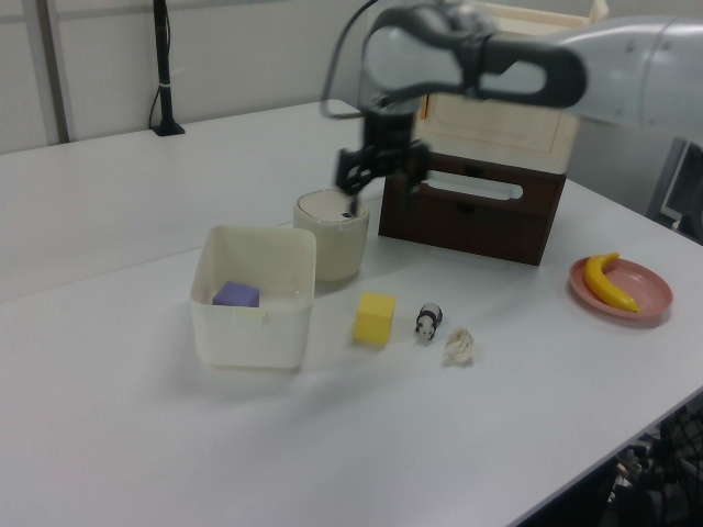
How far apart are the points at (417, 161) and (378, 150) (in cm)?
8.8
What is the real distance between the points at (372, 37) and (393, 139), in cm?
19.3
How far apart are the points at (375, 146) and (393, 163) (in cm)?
5.3
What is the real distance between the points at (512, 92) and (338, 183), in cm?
34.5
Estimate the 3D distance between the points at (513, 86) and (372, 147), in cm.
30.1
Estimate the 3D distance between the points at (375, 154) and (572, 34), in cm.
35.3
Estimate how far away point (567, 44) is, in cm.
64.4
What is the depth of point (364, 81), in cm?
89.4
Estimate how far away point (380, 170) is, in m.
0.957
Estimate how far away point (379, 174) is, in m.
0.969
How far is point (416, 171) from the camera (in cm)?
101.8
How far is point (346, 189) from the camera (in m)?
0.954
